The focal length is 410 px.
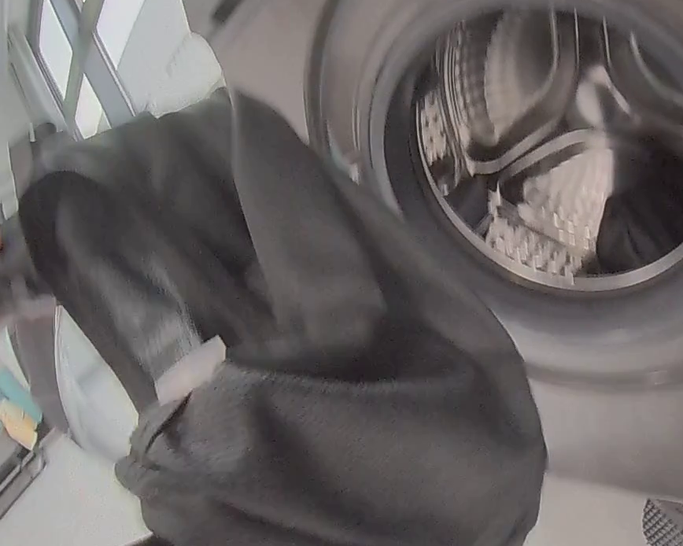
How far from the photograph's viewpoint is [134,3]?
1.868 meters

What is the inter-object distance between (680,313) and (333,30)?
14.77 inches

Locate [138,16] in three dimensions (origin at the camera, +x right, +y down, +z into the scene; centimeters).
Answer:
(-110.2, -130.5, 189.7)

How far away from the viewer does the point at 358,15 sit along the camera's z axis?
309 millimetres

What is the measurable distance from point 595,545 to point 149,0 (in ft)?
8.251

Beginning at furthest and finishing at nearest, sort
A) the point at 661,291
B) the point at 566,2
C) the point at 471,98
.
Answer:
the point at 471,98, the point at 661,291, the point at 566,2

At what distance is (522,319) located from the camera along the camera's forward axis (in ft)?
1.259

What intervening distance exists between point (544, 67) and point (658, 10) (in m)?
0.340

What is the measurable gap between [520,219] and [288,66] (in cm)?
43.3

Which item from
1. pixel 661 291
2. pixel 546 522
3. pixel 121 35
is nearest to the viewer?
pixel 661 291

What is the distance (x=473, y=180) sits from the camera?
63.3cm

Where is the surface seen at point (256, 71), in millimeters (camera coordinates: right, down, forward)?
(-97, -212, 420)

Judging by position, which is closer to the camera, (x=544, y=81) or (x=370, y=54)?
(x=370, y=54)

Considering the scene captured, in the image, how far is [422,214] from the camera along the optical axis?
1.419 feet

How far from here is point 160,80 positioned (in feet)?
6.789

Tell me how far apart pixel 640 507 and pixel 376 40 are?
0.633 m

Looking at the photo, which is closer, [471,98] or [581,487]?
[581,487]

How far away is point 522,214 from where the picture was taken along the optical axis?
24.50 inches

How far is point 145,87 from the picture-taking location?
2.216 metres

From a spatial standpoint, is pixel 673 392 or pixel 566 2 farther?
pixel 673 392

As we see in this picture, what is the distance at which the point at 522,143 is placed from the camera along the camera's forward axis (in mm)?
567

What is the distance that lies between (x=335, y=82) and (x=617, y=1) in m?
0.250

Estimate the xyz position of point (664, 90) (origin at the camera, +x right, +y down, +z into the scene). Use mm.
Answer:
(372, -232, 369)
